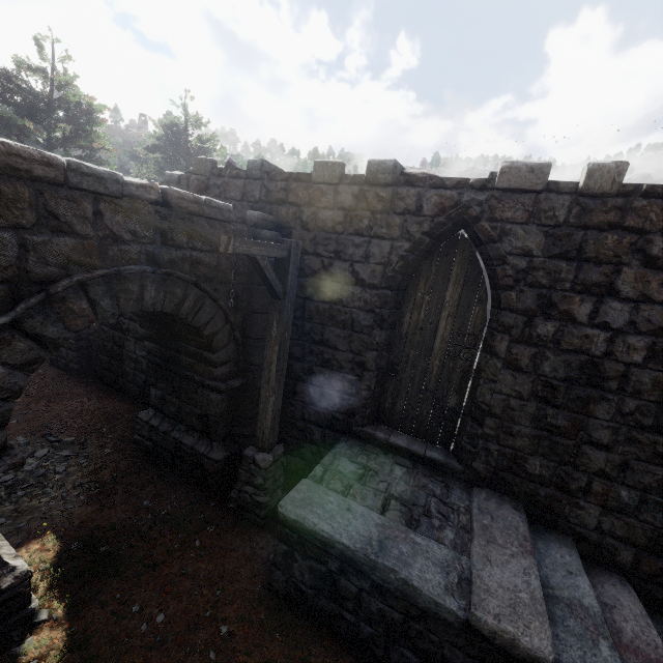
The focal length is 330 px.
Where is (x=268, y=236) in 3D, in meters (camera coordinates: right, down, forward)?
(-1.09, -1.65, 5.79)

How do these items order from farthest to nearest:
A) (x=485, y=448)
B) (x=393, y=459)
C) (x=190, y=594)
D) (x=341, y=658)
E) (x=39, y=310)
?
(x=393, y=459)
(x=485, y=448)
(x=190, y=594)
(x=341, y=658)
(x=39, y=310)

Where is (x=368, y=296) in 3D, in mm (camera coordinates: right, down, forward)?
(643, -607, 5797)

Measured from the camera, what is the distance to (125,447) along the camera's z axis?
7.04 metres

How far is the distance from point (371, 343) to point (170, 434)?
4.37m

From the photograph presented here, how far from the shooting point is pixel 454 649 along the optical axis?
140 inches

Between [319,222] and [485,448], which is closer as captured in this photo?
[485,448]

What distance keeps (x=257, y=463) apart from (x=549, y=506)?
4.63m

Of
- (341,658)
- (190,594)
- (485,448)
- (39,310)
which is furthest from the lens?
(485,448)

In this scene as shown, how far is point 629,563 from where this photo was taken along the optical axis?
4.68m

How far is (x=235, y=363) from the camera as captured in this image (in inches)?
241

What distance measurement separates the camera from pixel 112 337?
8906 mm

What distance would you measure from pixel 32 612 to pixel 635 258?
841 cm

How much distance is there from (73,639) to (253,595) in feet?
6.57

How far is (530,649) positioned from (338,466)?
3.03 meters

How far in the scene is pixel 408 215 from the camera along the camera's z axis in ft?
17.2

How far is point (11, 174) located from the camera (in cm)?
297

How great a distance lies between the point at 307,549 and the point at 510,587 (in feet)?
7.83

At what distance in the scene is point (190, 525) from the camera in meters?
5.46

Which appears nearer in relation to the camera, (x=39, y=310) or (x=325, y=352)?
(x=39, y=310)

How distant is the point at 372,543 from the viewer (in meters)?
4.00

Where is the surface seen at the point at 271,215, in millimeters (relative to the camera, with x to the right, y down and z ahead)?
(-1087, -2108, 6051)

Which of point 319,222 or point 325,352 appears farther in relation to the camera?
point 325,352
